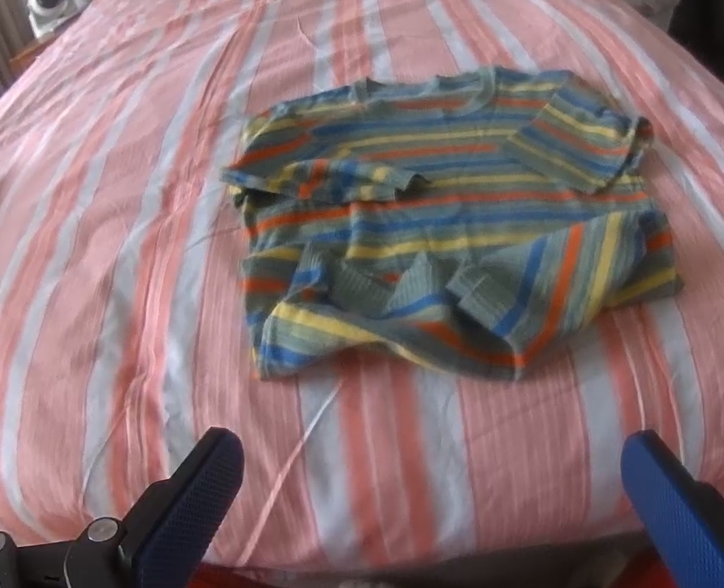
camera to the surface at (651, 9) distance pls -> 50.0in
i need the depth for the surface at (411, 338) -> 10.4in
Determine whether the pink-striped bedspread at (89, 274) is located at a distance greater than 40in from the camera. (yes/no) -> no
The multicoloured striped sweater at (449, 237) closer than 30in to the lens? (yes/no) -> yes
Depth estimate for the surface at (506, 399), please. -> 11.1in
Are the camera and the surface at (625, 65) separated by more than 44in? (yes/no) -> no
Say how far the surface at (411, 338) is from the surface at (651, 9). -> 74.4in
